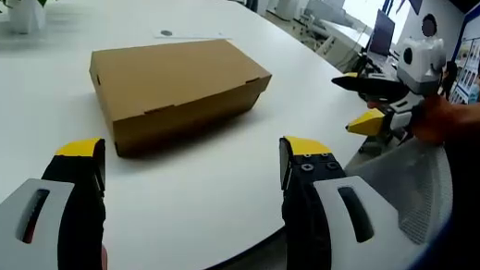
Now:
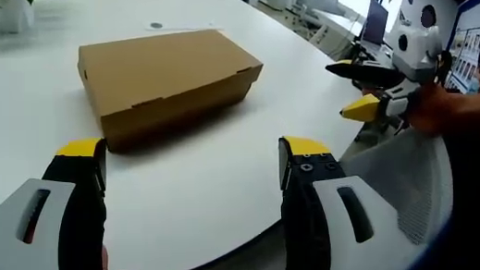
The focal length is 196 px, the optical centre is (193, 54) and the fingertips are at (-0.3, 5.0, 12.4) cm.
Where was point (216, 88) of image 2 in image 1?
[225, 97]
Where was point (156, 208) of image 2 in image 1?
[162, 212]
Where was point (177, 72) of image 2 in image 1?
[187, 81]
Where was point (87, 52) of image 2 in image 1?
[99, 57]
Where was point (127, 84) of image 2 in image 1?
[138, 91]
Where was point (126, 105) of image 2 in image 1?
[138, 111]
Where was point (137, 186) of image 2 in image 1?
[144, 190]
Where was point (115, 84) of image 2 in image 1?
[126, 90]
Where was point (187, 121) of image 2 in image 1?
[195, 129]
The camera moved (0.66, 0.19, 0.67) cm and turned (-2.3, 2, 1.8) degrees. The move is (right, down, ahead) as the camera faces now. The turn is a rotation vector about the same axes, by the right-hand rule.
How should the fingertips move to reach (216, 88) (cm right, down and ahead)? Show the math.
In image 1: (225, 97)
Lens distortion: small
Without the rotation = (225, 97) rotated by (2.3, -2, -1.8) degrees = (219, 88)
Parallax in x = 219 - 216 = 3 px, too small to triangulate
Estimated depth ≈ 29.8 cm
Right of the camera = (x - centre x) · depth / focal length = (216 - 193) · 29.8 / 196 = 3.5 cm
Down from the camera = (y - centre y) · depth / focal length = (88 - 54) · 29.8 / 196 = 5.2 cm
Offset = (right, down, depth) - fingertips = (3.5, 5.2, 29.8) - (-0.3, 5.0, 12.4) = (3.8, 0.2, 17.4) cm
Would closing now pinch that exact spot? no
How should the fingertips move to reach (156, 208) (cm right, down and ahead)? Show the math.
In image 1: (162, 212)
Lens distortion: too large to triangulate
Estimated depth ≈ 18.4 cm
Right of the camera ≈ -4.6 cm
Down from the camera ≈ 19.1 cm
Offset = (right, down, depth) - fingertips = (-4.6, 19.1, 18.4) - (-0.3, 5.0, 12.4) = (-4.3, 14.1, 6.0) cm
Would closing now pinch that exact spot? no
